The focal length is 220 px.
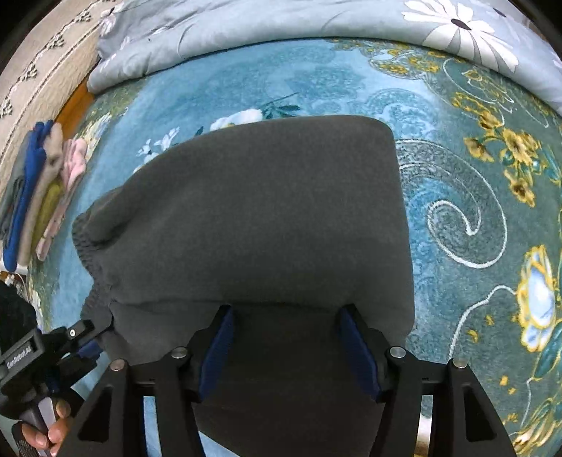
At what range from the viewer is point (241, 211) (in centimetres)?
11.2

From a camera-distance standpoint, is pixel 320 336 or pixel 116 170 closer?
pixel 320 336

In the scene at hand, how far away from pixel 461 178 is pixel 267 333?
0.18 meters

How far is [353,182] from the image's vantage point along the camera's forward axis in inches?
4.24

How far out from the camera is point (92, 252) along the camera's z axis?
129 millimetres

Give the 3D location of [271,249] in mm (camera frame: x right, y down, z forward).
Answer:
(-5, 11, 111)

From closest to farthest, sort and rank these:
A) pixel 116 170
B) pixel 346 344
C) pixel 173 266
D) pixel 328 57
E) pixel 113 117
1. pixel 346 344
2. pixel 173 266
3. pixel 328 57
4. pixel 116 170
5. pixel 113 117

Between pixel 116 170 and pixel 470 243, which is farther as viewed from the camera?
pixel 116 170

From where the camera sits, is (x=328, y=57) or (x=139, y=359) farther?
(x=328, y=57)

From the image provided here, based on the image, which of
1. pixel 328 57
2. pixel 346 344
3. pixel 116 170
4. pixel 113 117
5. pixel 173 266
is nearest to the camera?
pixel 346 344

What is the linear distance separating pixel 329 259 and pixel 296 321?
0.121ft

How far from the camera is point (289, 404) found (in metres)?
0.10

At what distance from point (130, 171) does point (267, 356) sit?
12.25 inches

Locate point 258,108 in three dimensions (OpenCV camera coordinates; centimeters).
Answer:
(-2.4, -13.1, 21.9)

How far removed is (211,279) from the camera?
116mm

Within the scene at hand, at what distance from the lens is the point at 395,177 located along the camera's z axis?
108mm

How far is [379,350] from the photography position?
7.0cm

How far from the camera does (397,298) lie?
0.10m

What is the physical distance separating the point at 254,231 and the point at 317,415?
0.11m

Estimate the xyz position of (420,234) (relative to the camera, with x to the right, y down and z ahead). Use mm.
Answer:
(97, 2, 134)

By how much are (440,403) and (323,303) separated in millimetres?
77

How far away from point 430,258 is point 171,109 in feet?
1.23

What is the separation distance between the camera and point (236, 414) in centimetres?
9.7
